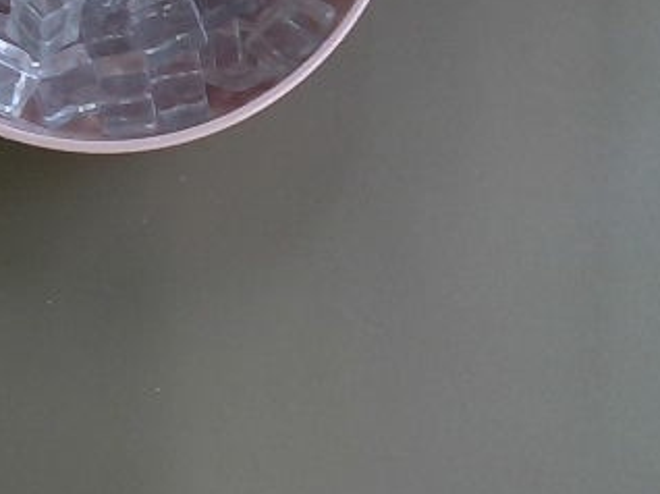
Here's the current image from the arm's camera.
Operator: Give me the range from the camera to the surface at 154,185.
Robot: Close to 395 millimeters.
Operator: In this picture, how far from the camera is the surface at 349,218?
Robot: The camera is 401 millimeters from the surface at 349,218.
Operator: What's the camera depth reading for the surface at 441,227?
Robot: I'd say 404 millimeters.
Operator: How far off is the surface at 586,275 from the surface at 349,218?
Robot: Approximately 99 millimeters.
